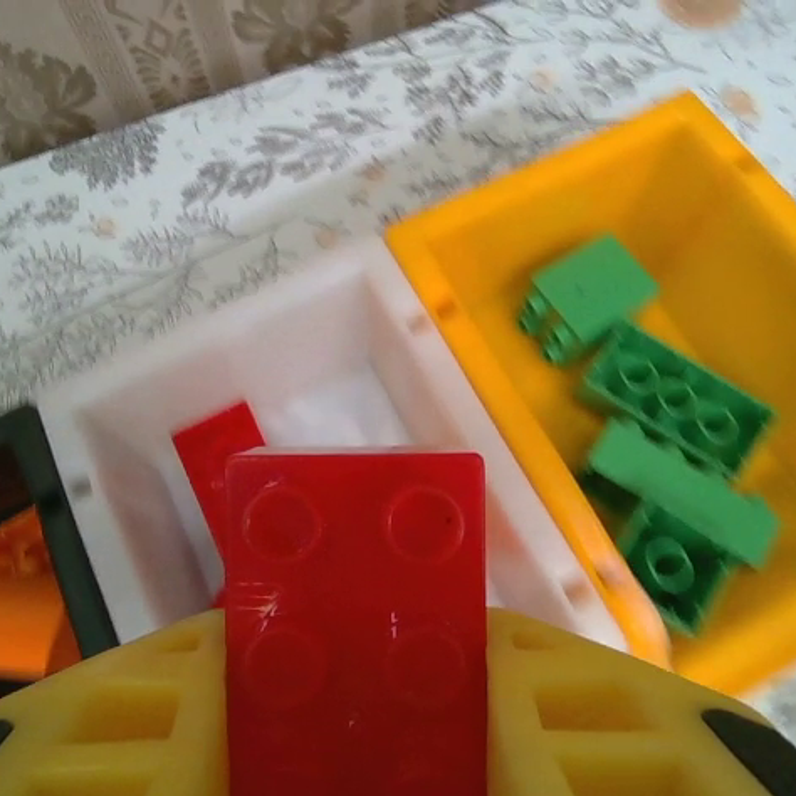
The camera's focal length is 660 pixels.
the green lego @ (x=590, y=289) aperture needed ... 3.3 cm
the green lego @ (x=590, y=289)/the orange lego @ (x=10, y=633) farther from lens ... The green lego
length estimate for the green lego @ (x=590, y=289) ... 4.7 cm
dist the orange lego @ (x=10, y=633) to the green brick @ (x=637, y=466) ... 20.7 cm
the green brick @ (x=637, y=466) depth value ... 22.4 cm
